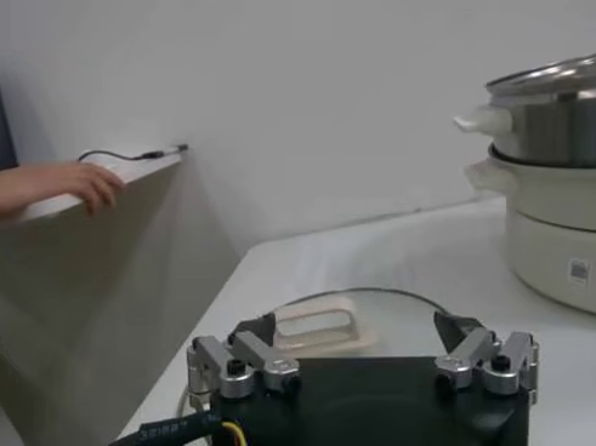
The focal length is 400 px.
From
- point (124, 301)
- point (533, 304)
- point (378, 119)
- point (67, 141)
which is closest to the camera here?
point (533, 304)

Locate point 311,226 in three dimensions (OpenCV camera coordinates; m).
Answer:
(0.028, 0.006, 0.783)

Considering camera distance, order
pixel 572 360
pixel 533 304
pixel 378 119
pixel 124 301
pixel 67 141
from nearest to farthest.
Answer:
pixel 572 360 < pixel 533 304 < pixel 378 119 < pixel 67 141 < pixel 124 301

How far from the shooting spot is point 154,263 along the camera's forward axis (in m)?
0.864

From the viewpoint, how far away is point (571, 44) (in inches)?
23.87

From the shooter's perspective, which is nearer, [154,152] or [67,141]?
[154,152]

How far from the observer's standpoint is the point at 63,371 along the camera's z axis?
3.295ft

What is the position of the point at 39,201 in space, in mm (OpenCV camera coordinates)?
(-294, -24, 483)

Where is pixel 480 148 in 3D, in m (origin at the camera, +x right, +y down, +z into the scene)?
(0.326, -0.134, 0.686)

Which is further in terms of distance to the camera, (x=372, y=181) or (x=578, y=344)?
(x=372, y=181)

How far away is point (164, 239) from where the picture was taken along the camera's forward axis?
2.763ft

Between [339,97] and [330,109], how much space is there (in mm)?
25

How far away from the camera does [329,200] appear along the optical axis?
0.761m

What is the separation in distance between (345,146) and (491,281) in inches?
14.57

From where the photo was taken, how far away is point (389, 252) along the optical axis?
1.978ft

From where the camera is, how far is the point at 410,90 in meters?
0.672

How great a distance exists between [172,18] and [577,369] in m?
0.751

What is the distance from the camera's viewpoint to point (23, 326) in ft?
3.193

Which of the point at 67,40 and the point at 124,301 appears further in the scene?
the point at 124,301

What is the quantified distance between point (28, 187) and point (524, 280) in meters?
0.562

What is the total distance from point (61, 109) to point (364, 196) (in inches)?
23.26

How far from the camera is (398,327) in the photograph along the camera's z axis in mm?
417

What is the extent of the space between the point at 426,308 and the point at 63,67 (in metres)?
0.750
